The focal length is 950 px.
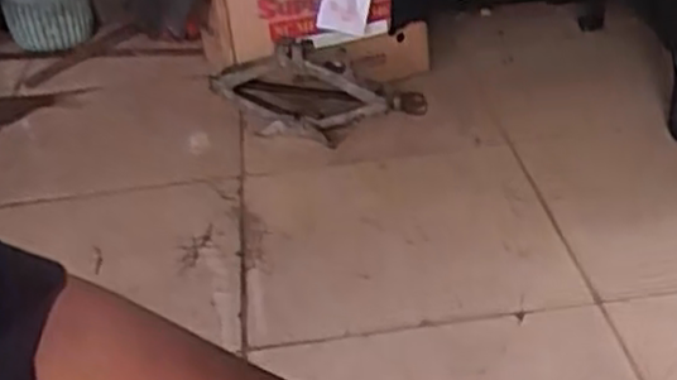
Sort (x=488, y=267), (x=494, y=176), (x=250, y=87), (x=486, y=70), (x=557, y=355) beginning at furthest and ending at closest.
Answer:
(x=486, y=70) > (x=250, y=87) > (x=494, y=176) > (x=488, y=267) > (x=557, y=355)

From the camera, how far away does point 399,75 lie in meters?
1.44

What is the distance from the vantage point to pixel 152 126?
57.24 inches

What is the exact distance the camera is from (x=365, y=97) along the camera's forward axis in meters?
1.29

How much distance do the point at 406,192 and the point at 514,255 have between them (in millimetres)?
191

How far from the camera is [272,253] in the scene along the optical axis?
1.18 metres

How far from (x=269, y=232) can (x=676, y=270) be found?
0.49m

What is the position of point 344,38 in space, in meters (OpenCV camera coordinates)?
(0.009, -0.224, 1.401)

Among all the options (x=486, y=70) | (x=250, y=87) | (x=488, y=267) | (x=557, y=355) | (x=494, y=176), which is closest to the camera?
(x=557, y=355)

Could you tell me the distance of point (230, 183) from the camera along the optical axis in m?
1.31

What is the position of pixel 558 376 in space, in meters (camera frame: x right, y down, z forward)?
(0.221, 0.188, 0.942)

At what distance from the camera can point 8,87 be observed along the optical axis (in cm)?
162.7

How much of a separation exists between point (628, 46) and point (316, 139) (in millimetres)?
526

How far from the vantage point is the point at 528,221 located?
1153 mm

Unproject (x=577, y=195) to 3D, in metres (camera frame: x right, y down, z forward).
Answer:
(0.304, 0.006, 1.191)

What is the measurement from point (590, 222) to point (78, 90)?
2.752 feet

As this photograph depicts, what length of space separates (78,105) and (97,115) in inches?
1.68

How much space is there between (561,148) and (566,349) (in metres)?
0.39

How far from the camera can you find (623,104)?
1365 millimetres

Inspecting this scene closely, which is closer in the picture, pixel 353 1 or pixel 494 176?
pixel 494 176

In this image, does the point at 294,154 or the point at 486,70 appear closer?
the point at 294,154

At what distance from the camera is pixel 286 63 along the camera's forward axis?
51.49 inches

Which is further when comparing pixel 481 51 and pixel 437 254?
pixel 481 51
